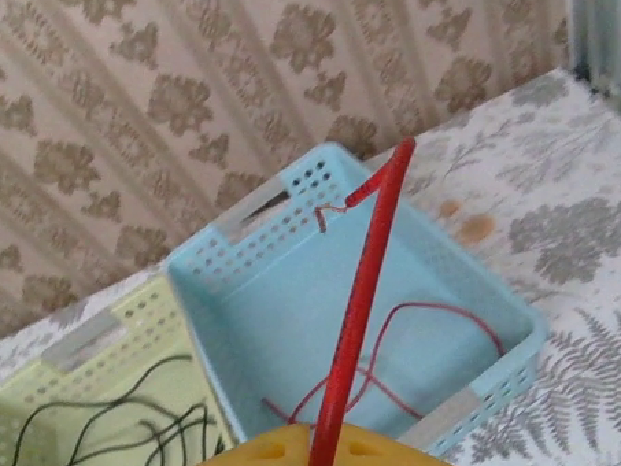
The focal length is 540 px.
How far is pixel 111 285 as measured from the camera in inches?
27.13

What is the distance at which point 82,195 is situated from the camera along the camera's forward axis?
23.34 inches

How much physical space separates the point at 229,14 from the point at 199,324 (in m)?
0.29

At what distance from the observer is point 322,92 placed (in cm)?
57.7

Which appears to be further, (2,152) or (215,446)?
(2,152)

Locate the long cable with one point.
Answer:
(358, 278)

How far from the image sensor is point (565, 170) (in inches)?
19.91

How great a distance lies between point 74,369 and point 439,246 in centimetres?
37.0

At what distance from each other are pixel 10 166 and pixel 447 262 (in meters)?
0.45

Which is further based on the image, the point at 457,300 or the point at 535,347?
the point at 457,300

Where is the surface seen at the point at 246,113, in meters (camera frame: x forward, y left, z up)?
(0.572, 0.068, 0.127)

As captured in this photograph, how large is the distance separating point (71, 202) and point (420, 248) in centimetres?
38.6

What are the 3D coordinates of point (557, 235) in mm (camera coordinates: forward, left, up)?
(465, -215, -2)

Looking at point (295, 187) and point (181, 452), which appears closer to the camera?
point (181, 452)

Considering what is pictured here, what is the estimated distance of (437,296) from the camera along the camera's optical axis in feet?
1.55

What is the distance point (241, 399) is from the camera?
1.392 ft

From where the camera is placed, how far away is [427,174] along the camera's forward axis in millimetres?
572

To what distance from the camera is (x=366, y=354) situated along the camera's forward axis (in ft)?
1.52
